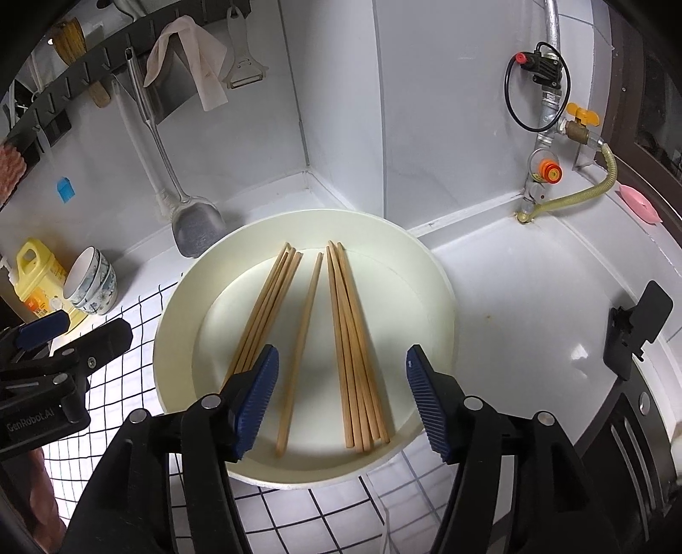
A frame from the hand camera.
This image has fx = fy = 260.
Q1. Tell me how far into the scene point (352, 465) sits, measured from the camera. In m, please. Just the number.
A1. 0.160

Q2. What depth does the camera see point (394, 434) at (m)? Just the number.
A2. 0.193

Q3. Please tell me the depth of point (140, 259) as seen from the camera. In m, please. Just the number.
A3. 0.415

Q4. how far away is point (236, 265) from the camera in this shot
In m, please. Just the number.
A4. 0.315

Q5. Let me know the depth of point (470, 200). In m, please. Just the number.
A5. 0.337

